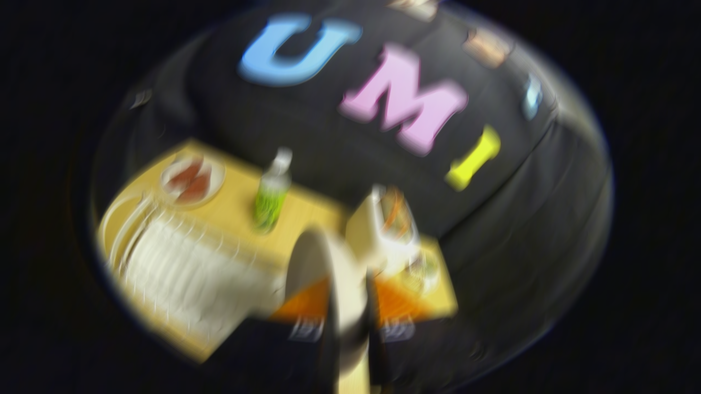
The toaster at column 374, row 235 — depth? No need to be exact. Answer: Approximately 0.33 m
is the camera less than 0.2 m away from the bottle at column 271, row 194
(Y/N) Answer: N
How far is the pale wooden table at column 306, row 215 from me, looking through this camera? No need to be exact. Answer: Approximately 0.48 m
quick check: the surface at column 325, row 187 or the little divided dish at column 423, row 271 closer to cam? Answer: The little divided dish at column 423, row 271
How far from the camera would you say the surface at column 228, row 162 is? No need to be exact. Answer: Approximately 0.45 m
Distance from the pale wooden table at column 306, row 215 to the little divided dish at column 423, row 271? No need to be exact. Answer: Approximately 0.41 m
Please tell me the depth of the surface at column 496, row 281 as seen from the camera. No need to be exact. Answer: Approximately 0.62 m
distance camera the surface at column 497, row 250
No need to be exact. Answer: Approximately 0.68 m
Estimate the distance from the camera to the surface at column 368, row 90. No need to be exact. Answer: Approximately 0.40 m
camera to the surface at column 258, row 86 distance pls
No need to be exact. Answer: Approximately 0.34 m
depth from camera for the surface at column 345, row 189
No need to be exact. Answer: Approximately 0.62 m
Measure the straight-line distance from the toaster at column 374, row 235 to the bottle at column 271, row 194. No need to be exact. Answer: Approximately 0.21 m
